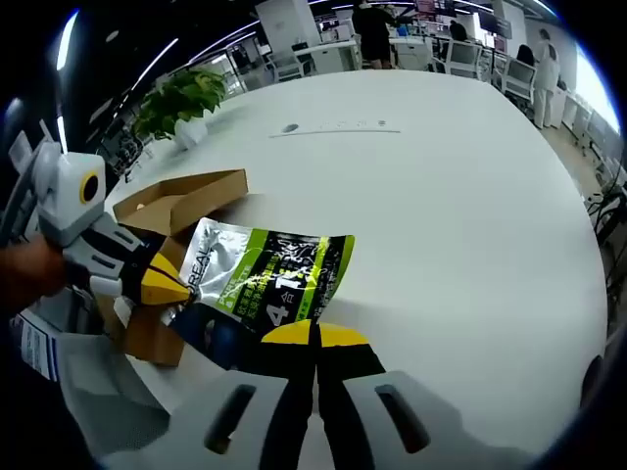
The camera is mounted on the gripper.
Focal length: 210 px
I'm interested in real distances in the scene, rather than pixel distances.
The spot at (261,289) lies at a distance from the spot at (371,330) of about 10.9cm.
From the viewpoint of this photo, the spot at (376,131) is 35.3cm away.
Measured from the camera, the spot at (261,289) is 14.0cm away.
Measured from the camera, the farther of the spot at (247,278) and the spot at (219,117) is the spot at (219,117).
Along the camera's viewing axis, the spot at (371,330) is 17.1cm out.
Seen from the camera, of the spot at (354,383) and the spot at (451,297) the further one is the spot at (451,297).
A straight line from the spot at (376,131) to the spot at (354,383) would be 39.9cm long.
